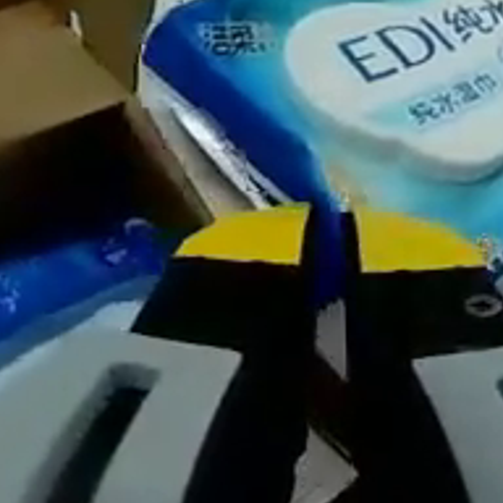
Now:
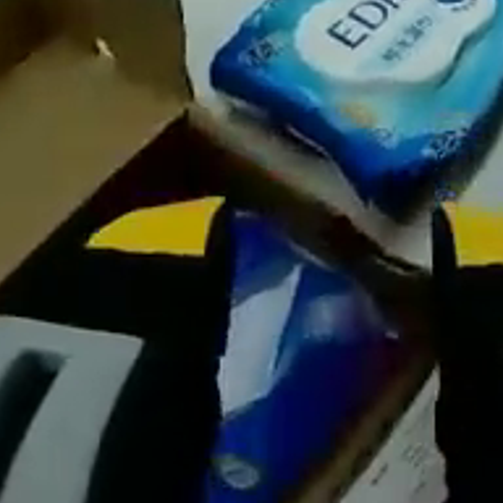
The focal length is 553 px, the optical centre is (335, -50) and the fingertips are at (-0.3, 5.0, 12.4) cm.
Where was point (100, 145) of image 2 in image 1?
[30, 106]
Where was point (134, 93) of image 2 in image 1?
[87, 73]
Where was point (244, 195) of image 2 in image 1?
[154, 202]
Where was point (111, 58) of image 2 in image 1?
[78, 34]
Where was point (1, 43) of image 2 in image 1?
out of view
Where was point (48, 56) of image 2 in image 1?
[22, 13]
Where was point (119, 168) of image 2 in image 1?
[40, 130]
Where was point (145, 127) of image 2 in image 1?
[78, 103]
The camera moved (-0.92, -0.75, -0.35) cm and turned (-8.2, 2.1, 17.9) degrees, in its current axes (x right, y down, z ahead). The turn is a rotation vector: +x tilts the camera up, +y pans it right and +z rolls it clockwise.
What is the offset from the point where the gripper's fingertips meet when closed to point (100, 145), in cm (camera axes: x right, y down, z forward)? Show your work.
Match in image 1: (30, 106)
Lens distortion: too large to triangulate
Depth: about 16.8 cm
Right of the camera: about -8.0 cm
Down from the camera: about 6.6 cm
Offset = (right, down, depth) - fingertips = (-8.0, 6.6, 16.8) - (-0.3, 5.0, 12.4) = (-7.7, 1.6, 4.4) cm
If I closed now, would that point be between the fingertips? no
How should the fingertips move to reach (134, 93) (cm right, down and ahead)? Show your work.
Match in image 1: (87, 73)
Lens distortion: too large to triangulate
Depth: about 19.0 cm
Right of the camera: about -7.4 cm
Down from the camera: about 5.2 cm
Offset = (right, down, depth) - fingertips = (-7.4, 5.2, 19.0) - (-0.3, 5.0, 12.4) = (-7.1, 0.2, 6.6) cm
If I closed now, would that point be between the fingertips? no
